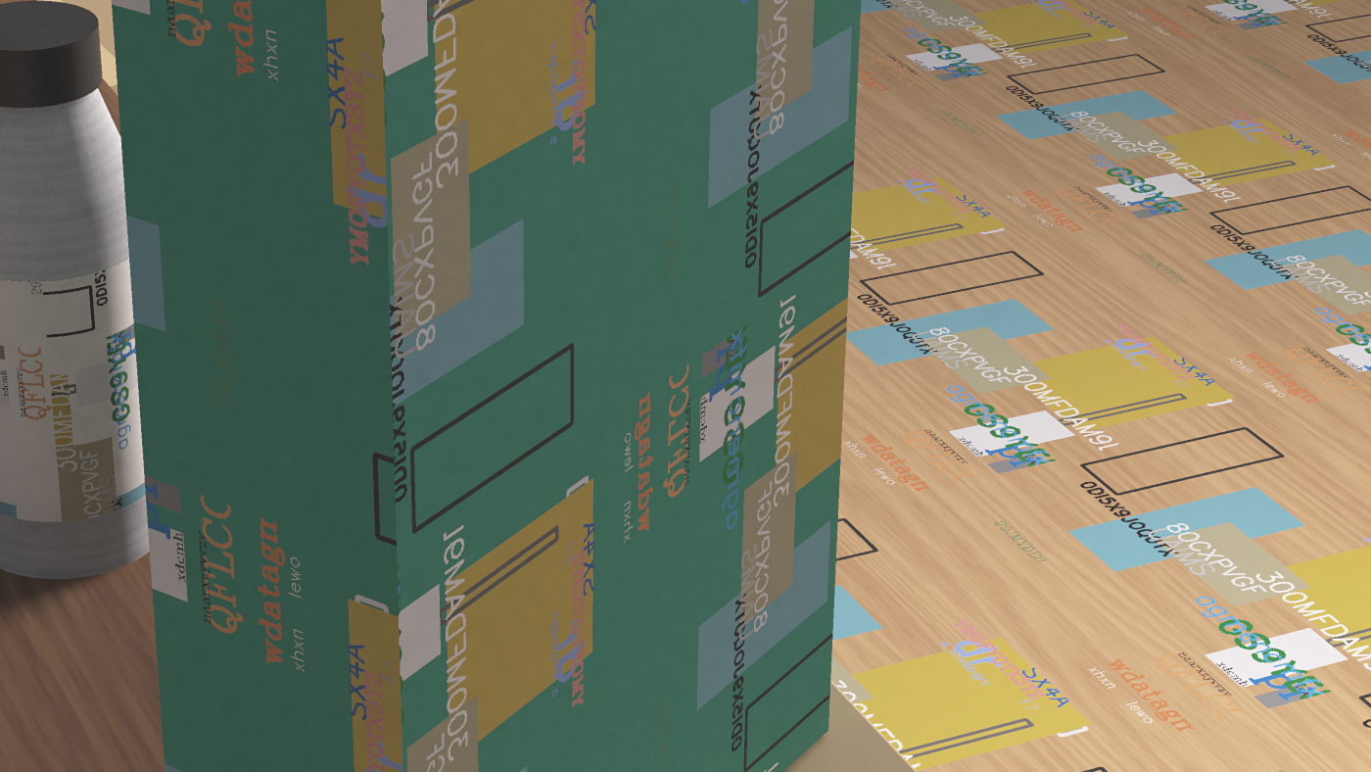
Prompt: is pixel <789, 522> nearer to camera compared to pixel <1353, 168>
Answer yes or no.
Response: Yes

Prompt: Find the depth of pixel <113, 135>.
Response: About 699 millimeters

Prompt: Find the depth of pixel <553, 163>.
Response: About 524 millimeters

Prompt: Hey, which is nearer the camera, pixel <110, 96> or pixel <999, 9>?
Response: Pixel <110, 96>

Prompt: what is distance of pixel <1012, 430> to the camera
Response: About 2528 millimeters

